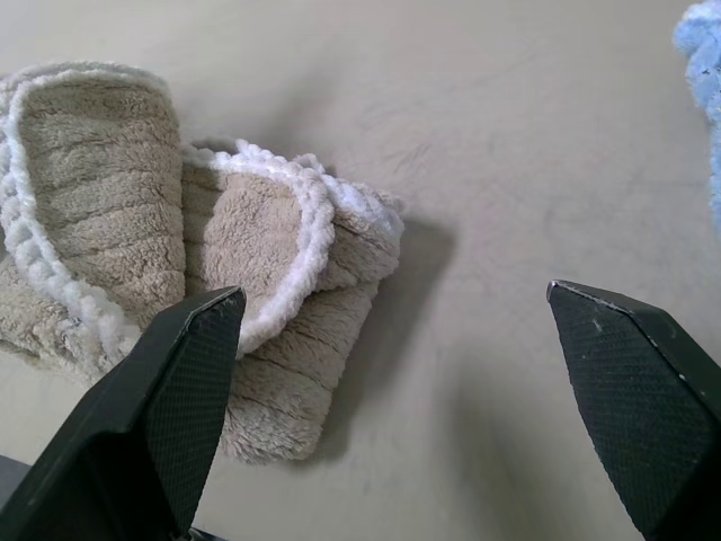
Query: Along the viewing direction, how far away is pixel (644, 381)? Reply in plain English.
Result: It's roughly 2.7 in from the lens.
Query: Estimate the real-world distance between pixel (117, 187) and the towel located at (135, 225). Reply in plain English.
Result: That's roughly 0.7 in.
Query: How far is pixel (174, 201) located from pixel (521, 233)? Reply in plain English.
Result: Close to 5.3 in.
